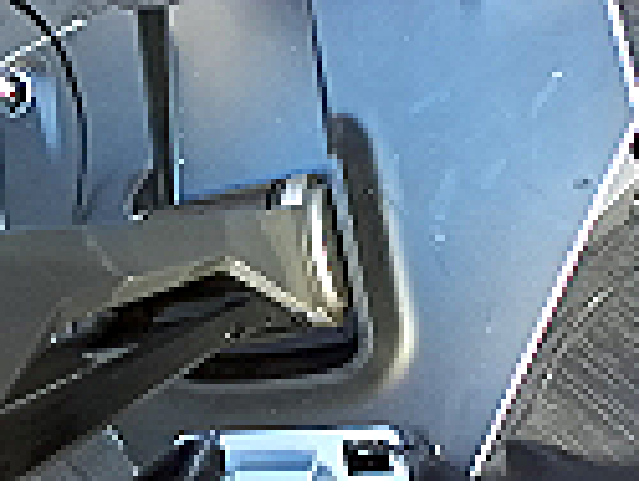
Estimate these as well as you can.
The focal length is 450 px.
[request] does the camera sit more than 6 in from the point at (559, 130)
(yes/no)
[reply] Yes.
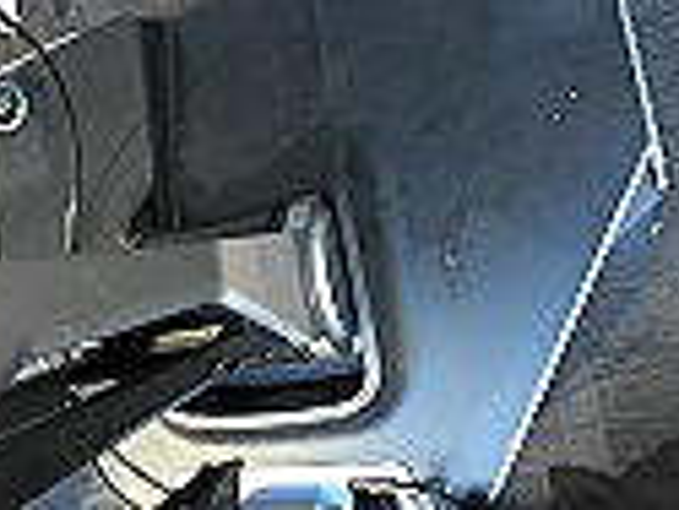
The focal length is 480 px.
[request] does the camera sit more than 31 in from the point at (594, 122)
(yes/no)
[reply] No.
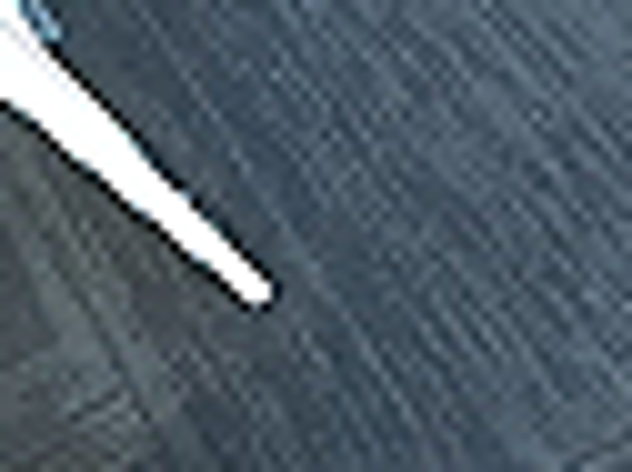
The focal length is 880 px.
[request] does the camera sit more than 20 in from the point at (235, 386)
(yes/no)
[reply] Yes.
